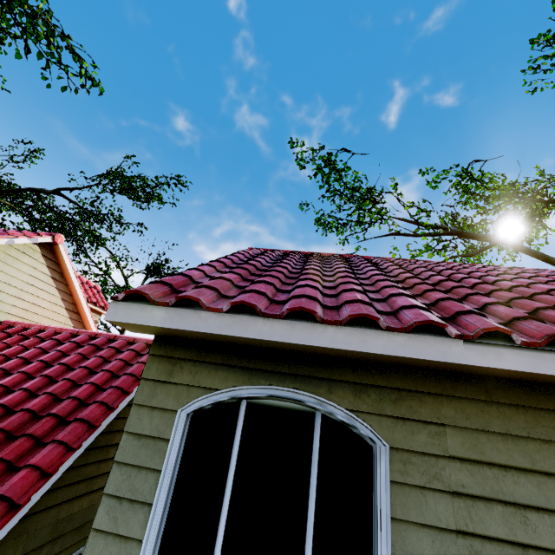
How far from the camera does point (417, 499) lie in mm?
2299

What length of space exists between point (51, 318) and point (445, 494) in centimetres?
1155

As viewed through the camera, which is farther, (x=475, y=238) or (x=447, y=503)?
(x=475, y=238)

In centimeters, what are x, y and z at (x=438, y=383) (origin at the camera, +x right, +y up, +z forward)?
(153, -101, 264)

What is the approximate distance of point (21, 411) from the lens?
496 centimetres

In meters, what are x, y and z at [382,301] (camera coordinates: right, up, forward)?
(1.24, -0.28, 3.27)

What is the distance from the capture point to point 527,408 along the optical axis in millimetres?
2502

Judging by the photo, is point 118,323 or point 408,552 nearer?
point 408,552

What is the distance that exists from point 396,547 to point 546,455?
4.85 ft

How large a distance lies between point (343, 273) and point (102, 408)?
4.98 metres

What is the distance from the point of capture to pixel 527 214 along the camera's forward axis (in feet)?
62.6

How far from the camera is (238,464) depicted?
8.43ft

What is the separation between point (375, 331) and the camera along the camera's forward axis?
8.00ft

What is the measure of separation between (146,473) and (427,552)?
2424 mm

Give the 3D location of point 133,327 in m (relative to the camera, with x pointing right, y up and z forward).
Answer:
(-1.50, -0.52, 2.89)

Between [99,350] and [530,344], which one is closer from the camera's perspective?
[530,344]

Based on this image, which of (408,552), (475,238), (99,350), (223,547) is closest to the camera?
(408,552)

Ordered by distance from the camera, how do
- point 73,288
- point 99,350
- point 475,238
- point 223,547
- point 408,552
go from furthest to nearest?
point 475,238 > point 73,288 > point 99,350 > point 223,547 > point 408,552

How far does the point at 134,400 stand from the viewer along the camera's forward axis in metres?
2.84

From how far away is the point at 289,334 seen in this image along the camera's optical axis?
98.6 inches

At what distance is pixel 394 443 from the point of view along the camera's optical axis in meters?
2.47

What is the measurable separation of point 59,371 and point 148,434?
15.9 feet

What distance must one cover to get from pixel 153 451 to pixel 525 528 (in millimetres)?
3147
